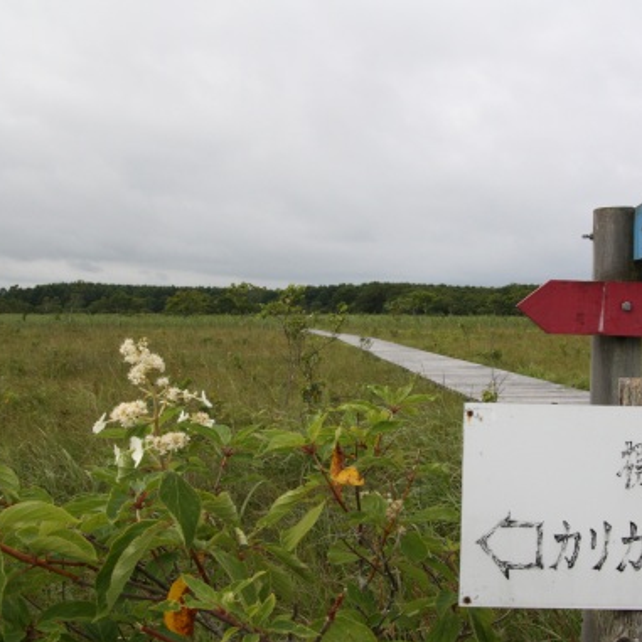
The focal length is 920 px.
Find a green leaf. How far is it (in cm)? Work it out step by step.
Location: (123, 561)
Opposite edges: (96, 615), (149, 521)
Size in pixels = √((149 - 96)² + (615 - 521)²) = 108 px
Physical size ≈ 13.2 cm
Depth = focal length × physical size / size in pixels = 920 × 13.2 / 108 = 112.4 cm
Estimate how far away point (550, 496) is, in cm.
131.7
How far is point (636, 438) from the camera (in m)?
1.328
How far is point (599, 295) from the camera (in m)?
1.557
